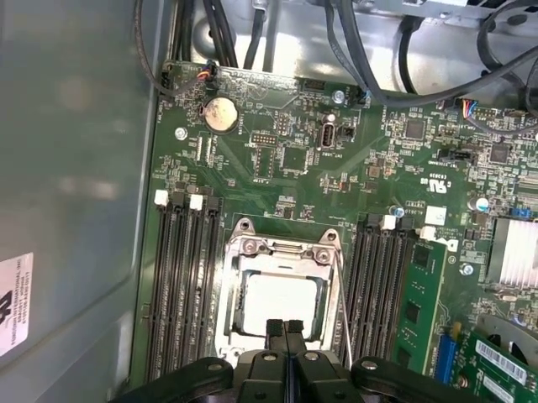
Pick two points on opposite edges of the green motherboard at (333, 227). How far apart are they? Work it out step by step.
Real span ≈ 22.6 cm
Edges: (145, 227), (494, 227)
Span in pixels = 494 - 145 = 349 px
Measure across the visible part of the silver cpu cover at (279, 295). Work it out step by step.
Real span ≈ 7.6 cm
Edges: (221, 289), (338, 303)
Span in pixels = √((338 - 221)² + (303 - 289)²) = 118 px
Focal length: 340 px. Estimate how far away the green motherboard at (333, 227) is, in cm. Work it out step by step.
Distance from the camera = focal length · real span / span in pixels = 340 · 22.6 / 349 = 22.0 cm
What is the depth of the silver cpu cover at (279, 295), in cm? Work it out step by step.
Distance from the camera = focal length · real span / span in pixels = 340 · 7.6 / 118 = 21.9 cm
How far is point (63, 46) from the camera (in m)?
0.111
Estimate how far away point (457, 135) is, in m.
0.212
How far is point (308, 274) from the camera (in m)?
0.207
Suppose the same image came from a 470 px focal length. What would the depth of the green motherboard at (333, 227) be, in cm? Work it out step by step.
Distance from the camera = focal length · real span / span in pixels = 470 · 22.6 / 349 = 30.4 cm
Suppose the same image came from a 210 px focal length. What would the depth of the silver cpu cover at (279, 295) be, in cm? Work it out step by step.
Distance from the camera = focal length · real span / span in pixels = 210 · 7.6 / 118 = 13.5 cm
